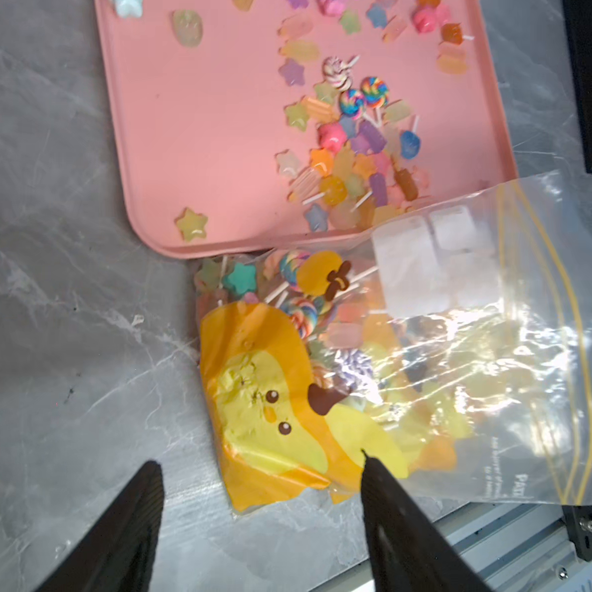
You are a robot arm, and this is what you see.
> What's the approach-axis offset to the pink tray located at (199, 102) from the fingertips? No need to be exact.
8 in
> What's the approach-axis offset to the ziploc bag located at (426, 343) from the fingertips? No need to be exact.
3 in
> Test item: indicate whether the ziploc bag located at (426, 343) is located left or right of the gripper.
right
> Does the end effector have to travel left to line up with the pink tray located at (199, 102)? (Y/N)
Y
